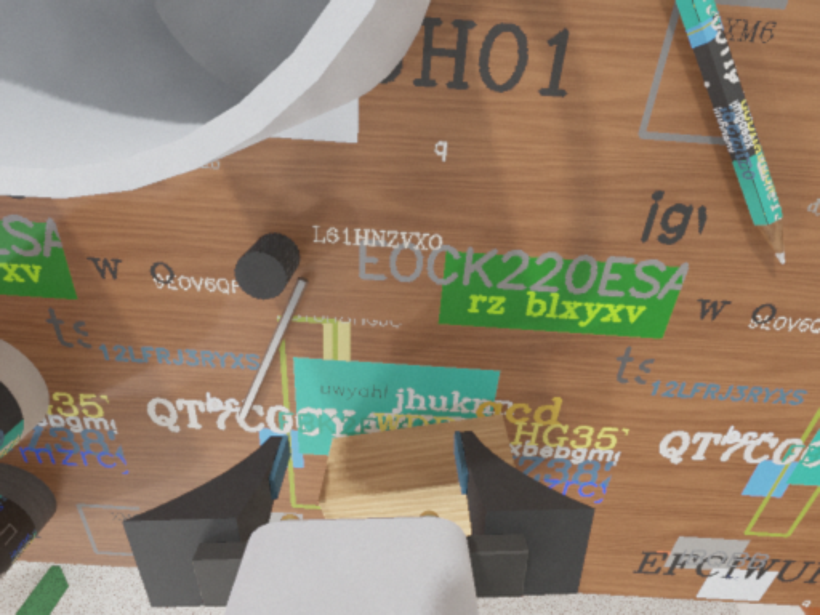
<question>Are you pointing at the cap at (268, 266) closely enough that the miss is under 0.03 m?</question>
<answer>No.</answer>
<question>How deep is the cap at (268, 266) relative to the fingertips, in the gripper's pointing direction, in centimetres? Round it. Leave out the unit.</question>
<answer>1</answer>
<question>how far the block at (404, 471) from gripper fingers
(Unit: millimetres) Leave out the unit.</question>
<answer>27</answer>
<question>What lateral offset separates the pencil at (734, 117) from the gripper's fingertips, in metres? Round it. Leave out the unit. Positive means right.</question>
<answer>0.11</answer>
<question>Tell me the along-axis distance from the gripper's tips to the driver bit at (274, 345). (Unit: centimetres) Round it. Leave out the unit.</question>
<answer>3</answer>
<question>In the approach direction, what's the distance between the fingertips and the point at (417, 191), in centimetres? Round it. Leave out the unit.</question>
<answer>3</answer>
